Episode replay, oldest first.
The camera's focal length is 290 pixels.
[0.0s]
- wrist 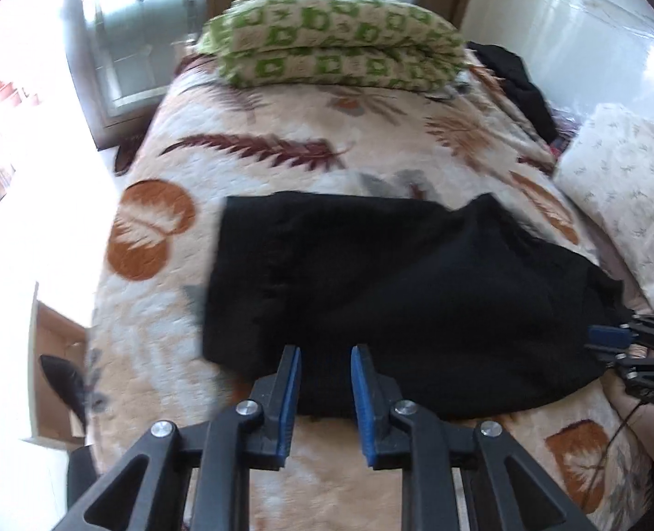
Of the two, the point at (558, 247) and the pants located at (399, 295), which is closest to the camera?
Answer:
The pants located at (399, 295).
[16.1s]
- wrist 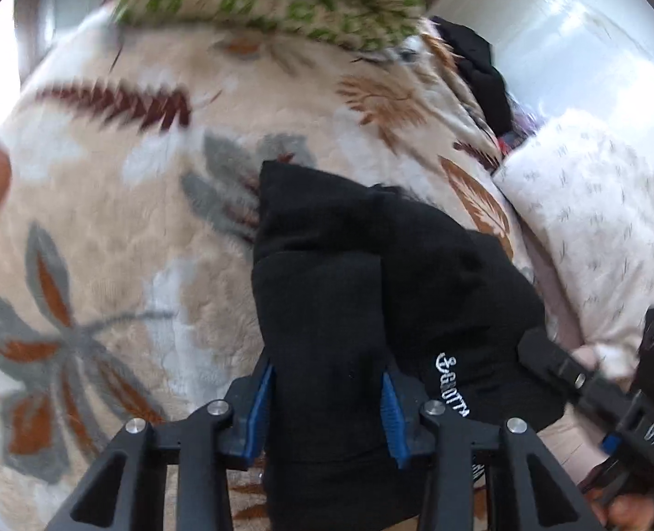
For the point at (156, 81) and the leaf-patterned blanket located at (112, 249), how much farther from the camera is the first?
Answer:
About 5.4 centimetres.
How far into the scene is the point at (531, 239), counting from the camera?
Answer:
About 36.3 centimetres.
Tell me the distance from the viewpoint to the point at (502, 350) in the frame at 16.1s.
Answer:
About 10.7 centimetres.
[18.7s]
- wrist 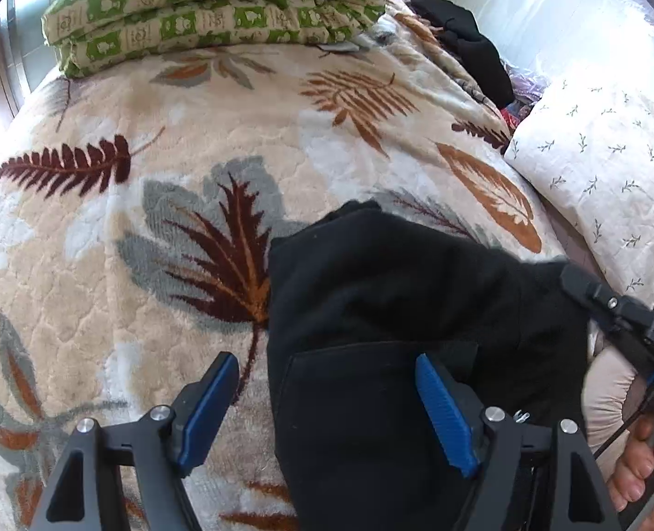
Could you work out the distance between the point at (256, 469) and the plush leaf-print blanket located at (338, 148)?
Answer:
About 22.9 centimetres.
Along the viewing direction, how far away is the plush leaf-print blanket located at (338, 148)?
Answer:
About 21.9 centimetres.
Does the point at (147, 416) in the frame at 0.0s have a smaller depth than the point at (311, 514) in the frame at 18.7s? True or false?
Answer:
False.
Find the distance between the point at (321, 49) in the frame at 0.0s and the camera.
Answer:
About 36.4 centimetres.
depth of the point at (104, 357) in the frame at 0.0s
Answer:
About 16.5 centimetres.
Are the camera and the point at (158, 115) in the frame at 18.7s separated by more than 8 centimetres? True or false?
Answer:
True.
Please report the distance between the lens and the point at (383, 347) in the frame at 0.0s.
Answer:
About 17.8 centimetres.
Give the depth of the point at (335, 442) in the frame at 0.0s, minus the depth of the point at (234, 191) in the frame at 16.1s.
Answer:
-2.5 centimetres.
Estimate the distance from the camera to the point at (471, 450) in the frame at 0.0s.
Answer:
About 5.9 centimetres.
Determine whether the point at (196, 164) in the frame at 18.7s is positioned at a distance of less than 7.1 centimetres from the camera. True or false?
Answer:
False.
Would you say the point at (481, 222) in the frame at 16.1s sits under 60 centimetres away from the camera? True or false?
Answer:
True.
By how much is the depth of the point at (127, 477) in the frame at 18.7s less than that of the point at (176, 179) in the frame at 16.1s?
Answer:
8.1 centimetres.
